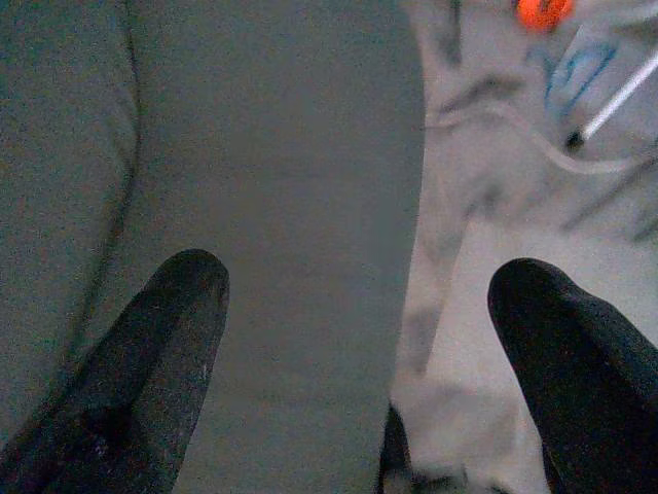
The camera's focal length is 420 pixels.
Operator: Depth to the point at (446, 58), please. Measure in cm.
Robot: 78.8 cm
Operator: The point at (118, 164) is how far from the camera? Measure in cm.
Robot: 28.2 cm
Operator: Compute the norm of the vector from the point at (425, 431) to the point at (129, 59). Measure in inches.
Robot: 24.2 in
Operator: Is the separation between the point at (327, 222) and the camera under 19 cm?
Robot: nope
